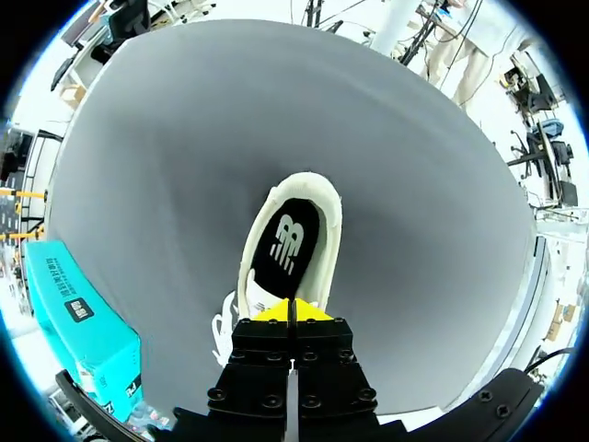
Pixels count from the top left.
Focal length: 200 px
depth of the spot at pixel (180, 263)
1) 138 mm
2) 236 mm
2
Find out if the spot at pixel (157, 260) is farther than 200 mm from the camera
1) Yes
2) No
1
Find the distance between the spot at pixel (403, 353) and the spot at pixel (180, 263).
1) 238 mm
2) 383 mm
2
I want to know how far the spot at pixel (310, 336) is from the camera.
1) 72 mm
2) 326 mm
3) 696 mm
4) 153 mm
1
Can you tell me which is farther away, the spot at pixel (403, 353) or the spot at pixel (281, 331)?
1) the spot at pixel (281, 331)
2) the spot at pixel (403, 353)
2
What depth would a depth sensor at the camera report for the spot at pixel (151, 274)?
1) 422 mm
2) 235 mm
2
How far is the spot at pixel (380, 268) from me, looking through this camera?
1) 381 mm
2) 239 mm
2
Say how far the spot at pixel (380, 268) is from the spot at pixel (310, 336).
1) 201 mm
2) 102 mm
1
